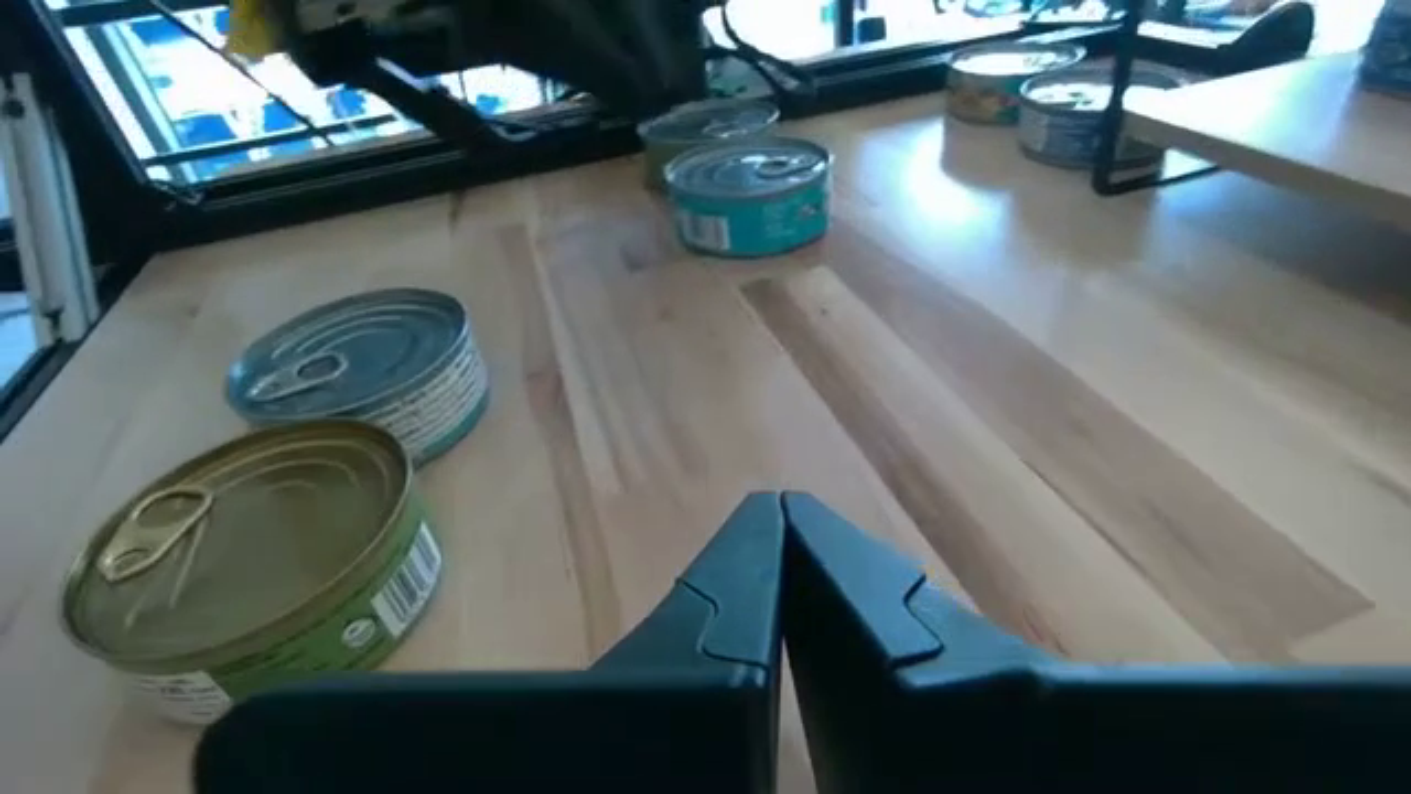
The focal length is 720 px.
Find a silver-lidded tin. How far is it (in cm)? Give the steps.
Position in the image: (369, 360)
Endpoints: (261, 338), (486, 391)
Apparent size = √((486 − 261)² + (391 − 338)²) = 231 px
Real size ≈ 9.0 cm
Distance from the camera = focal length × real size ÷ apparent size = 720 × 9.0 ÷ 231 = 28.1 cm
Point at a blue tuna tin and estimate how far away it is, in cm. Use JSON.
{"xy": [1065, 98], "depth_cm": 40.8}
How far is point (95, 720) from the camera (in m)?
0.185
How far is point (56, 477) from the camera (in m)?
0.275
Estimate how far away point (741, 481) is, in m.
0.231
